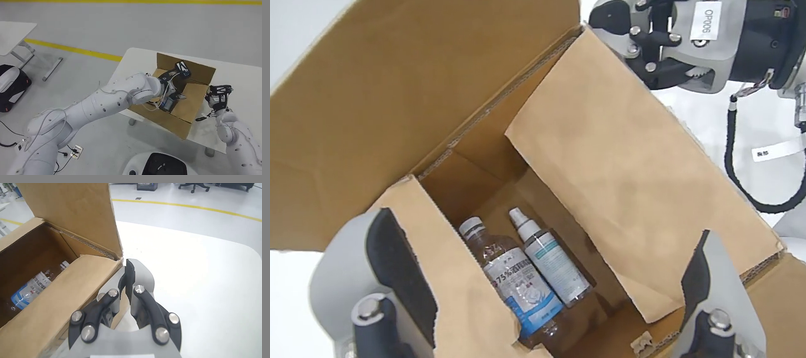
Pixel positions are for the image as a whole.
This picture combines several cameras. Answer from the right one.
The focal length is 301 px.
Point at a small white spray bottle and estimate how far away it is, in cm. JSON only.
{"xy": [550, 262], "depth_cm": 36.2}
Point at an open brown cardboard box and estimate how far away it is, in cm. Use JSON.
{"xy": [631, 154], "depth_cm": 24.5}
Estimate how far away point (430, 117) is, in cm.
21.9
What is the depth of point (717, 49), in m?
0.20
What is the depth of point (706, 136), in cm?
37.8
